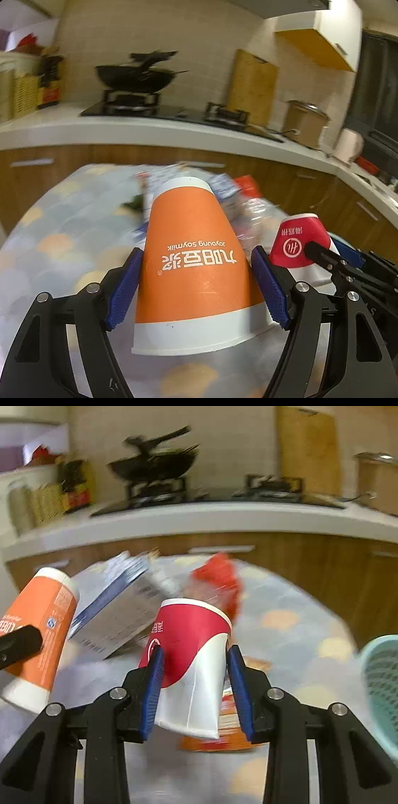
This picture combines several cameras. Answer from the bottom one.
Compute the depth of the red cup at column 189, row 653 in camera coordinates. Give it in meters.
About 0.111 meters.

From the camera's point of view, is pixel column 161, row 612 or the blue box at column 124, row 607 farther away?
The blue box at column 124, row 607.

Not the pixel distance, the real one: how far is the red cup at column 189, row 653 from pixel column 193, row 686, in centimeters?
About 1.7 centimeters.

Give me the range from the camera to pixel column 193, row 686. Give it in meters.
About 0.106 meters.

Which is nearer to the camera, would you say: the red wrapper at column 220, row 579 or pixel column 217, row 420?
The red wrapper at column 220, row 579.

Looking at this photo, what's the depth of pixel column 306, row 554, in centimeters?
About 48.9 centimeters.

